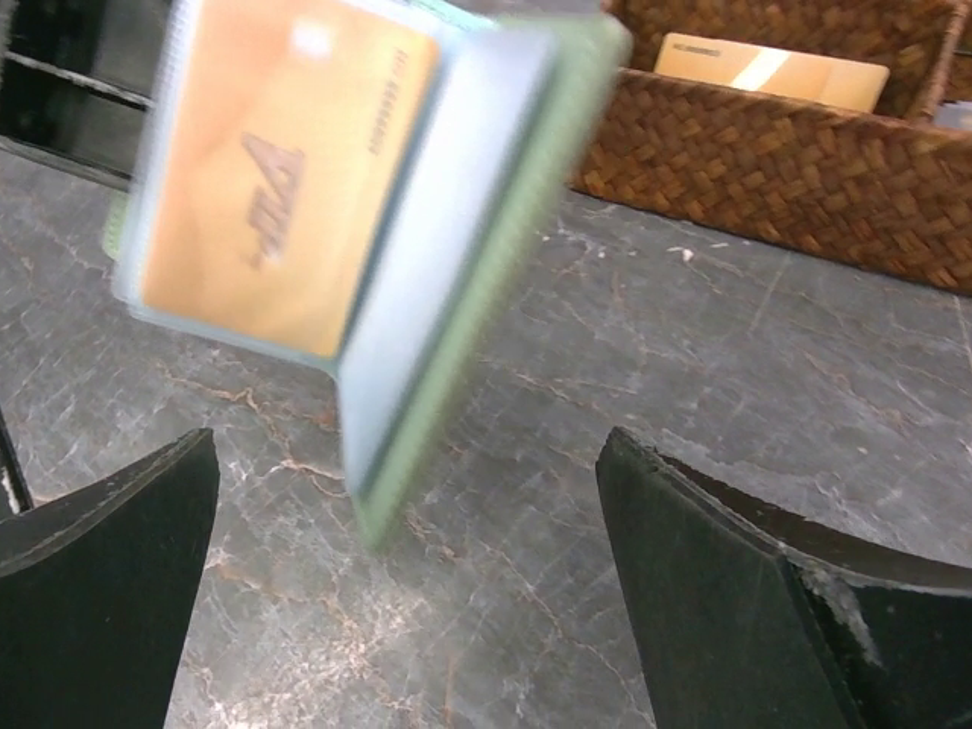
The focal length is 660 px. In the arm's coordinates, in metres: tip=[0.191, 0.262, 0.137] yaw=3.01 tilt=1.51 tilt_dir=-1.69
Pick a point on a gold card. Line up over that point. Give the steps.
Gold card: pixel (307, 72)
Where the gripper would land: (407, 440)
Gap right in the picture: about -0.018 m
Gap up in the picture: about 0.072 m
Picture right, in the arm's axes = (cos(yaw), sin(yaw)) = (cos(3.01), sin(3.01)) = (-0.991, 0.131)
Picture up, in the arm's axes = (-sin(yaw), cos(yaw)) = (-0.131, -0.991)
Move = gap right * picture right + gap up * picture up = -0.018 * (-0.991, 0.131) + 0.072 * (-0.131, -0.991) = (0.008, -0.074) m
New position = tip + move = (0.191, 0.262) + (0.008, -0.074) = (0.199, 0.188) m
Length of the move = sqrt(0.008^2 + (-0.074)^2) = 0.074 m
Lined up before the move (within 0.02 m)? 0.074 >= 0.02, so no
